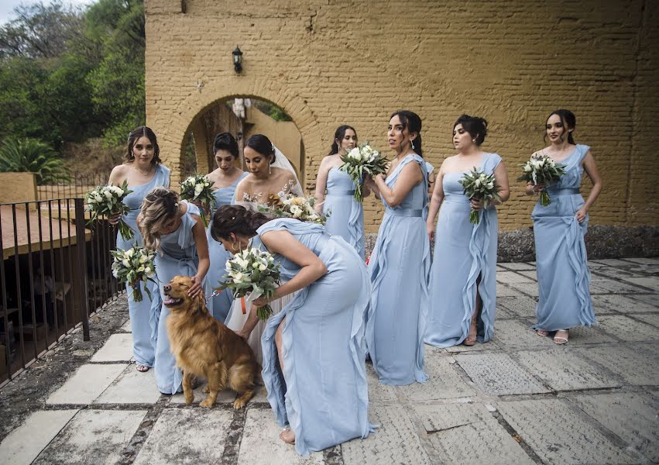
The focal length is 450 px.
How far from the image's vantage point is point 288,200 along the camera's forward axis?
333 centimetres

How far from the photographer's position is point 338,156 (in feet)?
18.9

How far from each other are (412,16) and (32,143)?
54.3ft

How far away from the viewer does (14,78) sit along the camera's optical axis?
27312mm

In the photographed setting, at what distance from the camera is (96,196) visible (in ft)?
12.8

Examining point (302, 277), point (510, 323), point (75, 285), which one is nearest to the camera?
point (302, 277)

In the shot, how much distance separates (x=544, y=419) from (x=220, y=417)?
2346mm

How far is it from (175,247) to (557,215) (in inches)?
159

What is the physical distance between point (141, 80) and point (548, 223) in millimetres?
24841

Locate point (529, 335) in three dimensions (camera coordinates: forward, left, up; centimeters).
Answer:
(504, -223, -115)

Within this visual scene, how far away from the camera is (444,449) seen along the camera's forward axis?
290 cm

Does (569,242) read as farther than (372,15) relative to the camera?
No

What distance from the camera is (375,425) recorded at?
313cm

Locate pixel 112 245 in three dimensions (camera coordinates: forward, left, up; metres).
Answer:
(8.59, 4.12, -0.24)

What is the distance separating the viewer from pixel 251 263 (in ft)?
8.93

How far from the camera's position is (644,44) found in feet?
30.4

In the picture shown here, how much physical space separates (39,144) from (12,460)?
19.4 metres

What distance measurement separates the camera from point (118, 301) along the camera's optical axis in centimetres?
659

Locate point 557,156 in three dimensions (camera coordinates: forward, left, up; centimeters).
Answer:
(509, -257, 85)

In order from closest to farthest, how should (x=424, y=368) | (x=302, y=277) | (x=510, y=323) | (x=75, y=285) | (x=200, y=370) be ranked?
(x=302, y=277) → (x=200, y=370) → (x=424, y=368) → (x=510, y=323) → (x=75, y=285)

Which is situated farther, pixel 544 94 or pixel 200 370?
pixel 544 94

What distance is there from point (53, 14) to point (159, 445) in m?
45.0

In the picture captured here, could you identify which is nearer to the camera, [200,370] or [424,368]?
[200,370]
